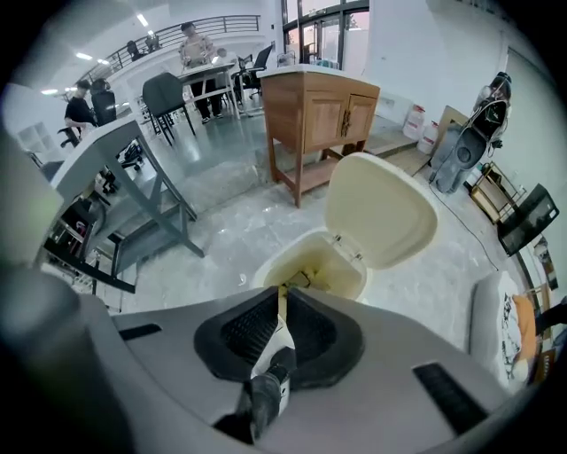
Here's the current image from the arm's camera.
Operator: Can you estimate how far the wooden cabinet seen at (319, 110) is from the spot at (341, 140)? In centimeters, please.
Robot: 25.8
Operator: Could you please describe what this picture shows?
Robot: A wide-angle view from a gripper shows an open cream-coloured bin in a bright indoor room, with a wooden cabinet, chairs, various equipment and a few people in the background.
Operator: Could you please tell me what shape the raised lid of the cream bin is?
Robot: The lid is roughly rectangular with rounded corners.
